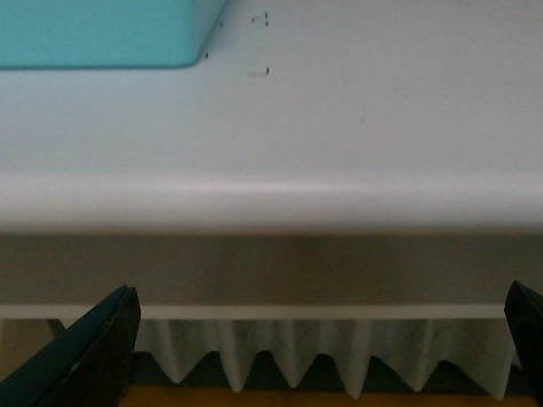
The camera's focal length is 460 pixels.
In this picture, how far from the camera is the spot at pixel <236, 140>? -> roughly 24.9 centimetres
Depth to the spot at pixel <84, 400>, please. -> roughly 7.8 centimetres
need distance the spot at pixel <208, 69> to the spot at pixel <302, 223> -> roughly 17.3 centimetres
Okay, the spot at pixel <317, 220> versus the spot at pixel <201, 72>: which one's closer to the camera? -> the spot at pixel <317, 220>
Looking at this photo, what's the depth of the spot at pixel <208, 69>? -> roughly 33.3 centimetres
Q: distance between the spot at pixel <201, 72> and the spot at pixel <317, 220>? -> roughly 17.1 centimetres
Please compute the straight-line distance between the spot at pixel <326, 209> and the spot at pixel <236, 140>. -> roughly 7.0 centimetres
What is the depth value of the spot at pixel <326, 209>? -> roughly 21.0 centimetres
